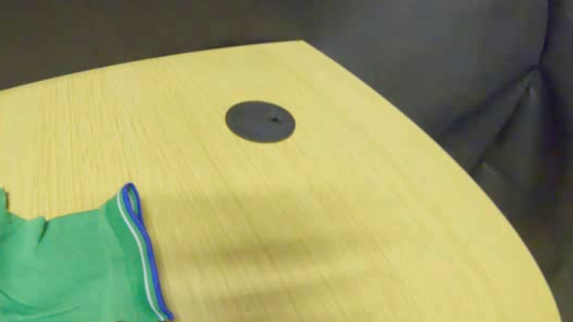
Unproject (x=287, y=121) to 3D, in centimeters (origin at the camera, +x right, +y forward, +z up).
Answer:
(0.1, 25.0, 3.2)

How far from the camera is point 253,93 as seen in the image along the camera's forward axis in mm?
273

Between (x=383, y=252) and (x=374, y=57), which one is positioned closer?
(x=383, y=252)

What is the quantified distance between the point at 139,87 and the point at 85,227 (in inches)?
5.96

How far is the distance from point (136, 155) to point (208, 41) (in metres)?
0.179

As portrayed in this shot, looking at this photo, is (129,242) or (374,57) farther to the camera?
(374,57)

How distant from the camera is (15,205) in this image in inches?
6.08

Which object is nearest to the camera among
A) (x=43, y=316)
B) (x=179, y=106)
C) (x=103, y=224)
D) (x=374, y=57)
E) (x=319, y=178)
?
(x=43, y=316)

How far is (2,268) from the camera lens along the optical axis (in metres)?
0.126

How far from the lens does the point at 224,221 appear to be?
0.177 meters

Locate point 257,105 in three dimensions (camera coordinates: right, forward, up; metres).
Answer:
(-0.020, 0.261, 0.048)

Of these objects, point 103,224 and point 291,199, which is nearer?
point 103,224

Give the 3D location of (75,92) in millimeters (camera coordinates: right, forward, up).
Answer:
(-172, 247, 70)

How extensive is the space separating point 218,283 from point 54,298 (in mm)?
82

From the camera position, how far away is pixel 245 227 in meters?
0.177

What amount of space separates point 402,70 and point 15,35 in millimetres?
427

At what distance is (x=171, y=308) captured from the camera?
5.31 inches

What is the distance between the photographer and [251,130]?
0.235 meters

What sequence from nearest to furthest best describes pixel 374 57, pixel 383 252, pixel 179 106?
1. pixel 383 252
2. pixel 179 106
3. pixel 374 57

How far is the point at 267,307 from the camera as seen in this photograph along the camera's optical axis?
147 mm

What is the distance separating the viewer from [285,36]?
14.04 inches

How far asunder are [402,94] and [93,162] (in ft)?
1.280

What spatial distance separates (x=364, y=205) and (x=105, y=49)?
0.262 metres
